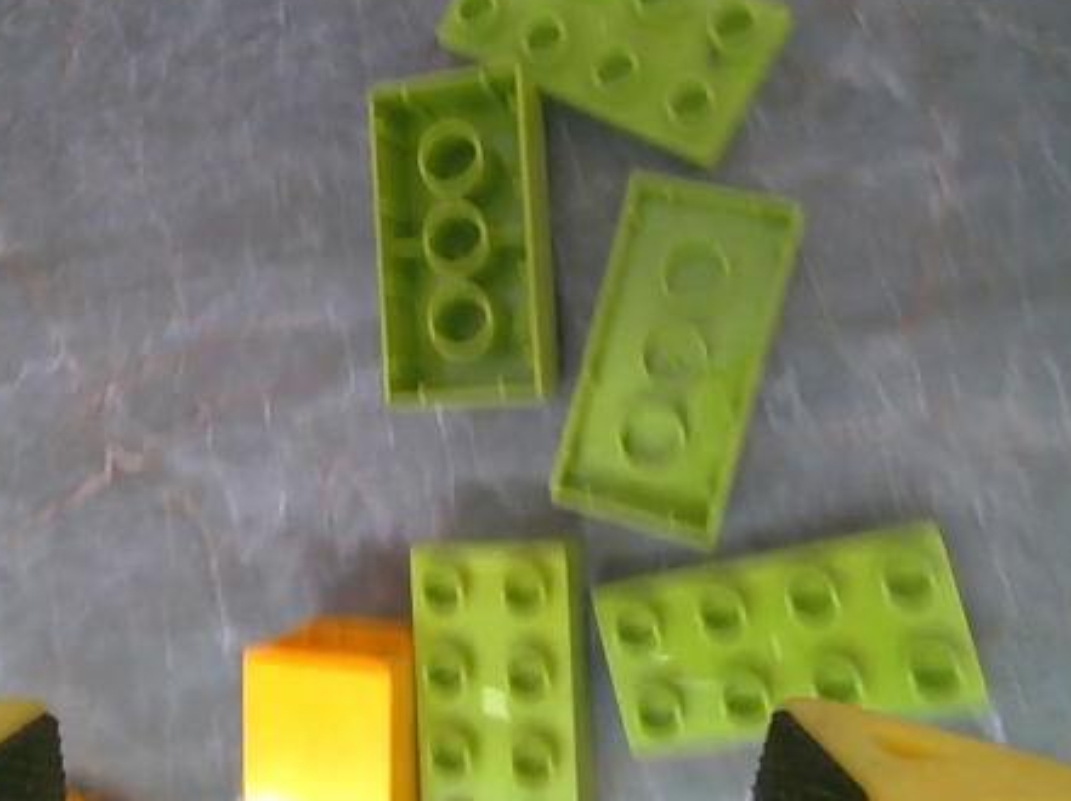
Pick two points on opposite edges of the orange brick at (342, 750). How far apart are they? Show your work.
Actual size ≈ 3.4 cm
Edge pixels: (244, 749), (414, 752)
Apparent size = √((414 - 244)² + (752 - 749)²) = 170 px
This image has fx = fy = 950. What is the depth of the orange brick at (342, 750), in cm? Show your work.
Distance = focal length × actual size / apparent size = 950 × 3.4 / 170 = 19.0 cm
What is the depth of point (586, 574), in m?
0.195
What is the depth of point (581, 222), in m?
0.197
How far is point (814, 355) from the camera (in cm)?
18.2
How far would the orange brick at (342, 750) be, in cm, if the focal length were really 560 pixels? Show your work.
Distance = focal length × actual size / apparent size = 560 × 3.4 / 170 = 11.2 cm
